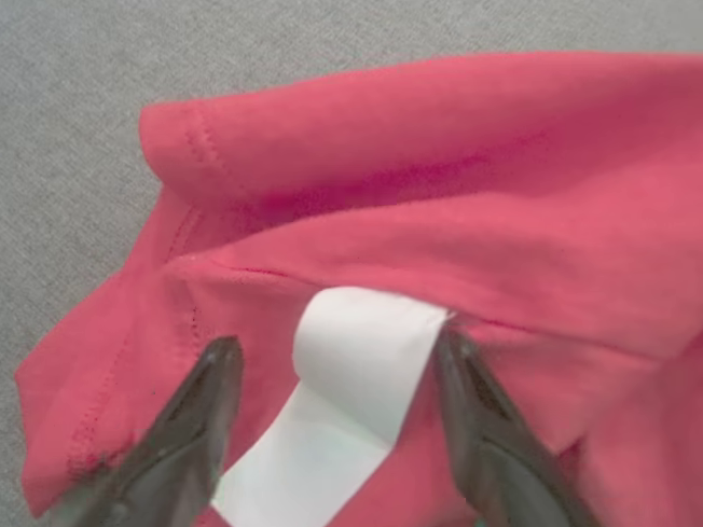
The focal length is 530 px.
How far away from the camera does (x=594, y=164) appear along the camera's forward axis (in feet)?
0.377

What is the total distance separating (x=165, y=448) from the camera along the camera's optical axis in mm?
75

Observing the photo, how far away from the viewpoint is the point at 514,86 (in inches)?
4.52

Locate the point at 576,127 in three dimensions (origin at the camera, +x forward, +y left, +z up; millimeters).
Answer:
(115, -46, 28)

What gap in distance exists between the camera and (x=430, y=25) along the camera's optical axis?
24.5cm

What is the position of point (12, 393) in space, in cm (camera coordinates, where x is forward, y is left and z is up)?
(15.9, 10.6, -4.1)

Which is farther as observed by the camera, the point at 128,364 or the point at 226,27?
the point at 226,27

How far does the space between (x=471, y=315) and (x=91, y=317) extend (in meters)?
0.112

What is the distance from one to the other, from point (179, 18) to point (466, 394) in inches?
8.39

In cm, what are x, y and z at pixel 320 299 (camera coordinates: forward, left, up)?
(10.9, 0.6, -0.7)

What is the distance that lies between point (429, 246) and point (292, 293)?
0.031 metres

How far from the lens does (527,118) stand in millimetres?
115

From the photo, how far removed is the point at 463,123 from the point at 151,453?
0.089 m

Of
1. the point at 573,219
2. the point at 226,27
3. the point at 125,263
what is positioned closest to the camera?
the point at 573,219

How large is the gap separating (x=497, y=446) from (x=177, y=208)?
113mm

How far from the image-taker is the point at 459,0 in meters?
0.257

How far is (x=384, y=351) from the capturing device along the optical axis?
102 millimetres

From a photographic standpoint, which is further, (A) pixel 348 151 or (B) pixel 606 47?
(B) pixel 606 47

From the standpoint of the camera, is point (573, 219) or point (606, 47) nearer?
point (573, 219)

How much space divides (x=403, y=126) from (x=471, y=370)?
0.187 feet

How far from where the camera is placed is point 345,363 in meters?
0.105

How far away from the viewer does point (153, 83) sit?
0.213 meters

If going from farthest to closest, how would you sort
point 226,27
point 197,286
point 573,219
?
point 226,27
point 197,286
point 573,219
